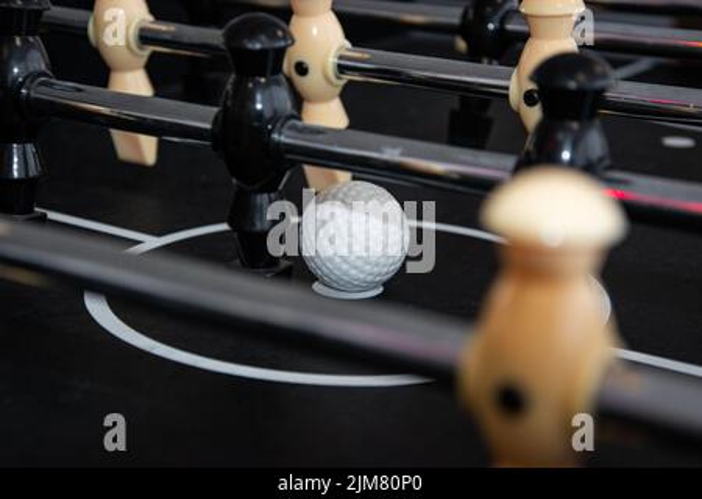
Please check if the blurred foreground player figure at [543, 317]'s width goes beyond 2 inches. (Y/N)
N.

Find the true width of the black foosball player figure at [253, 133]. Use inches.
1.2 inches.

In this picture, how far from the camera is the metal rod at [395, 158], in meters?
0.625 meters.

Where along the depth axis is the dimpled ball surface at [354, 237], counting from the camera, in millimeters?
709 millimeters.

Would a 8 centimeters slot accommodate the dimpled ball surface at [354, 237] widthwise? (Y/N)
Y.

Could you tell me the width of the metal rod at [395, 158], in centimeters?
1.3 centimeters.

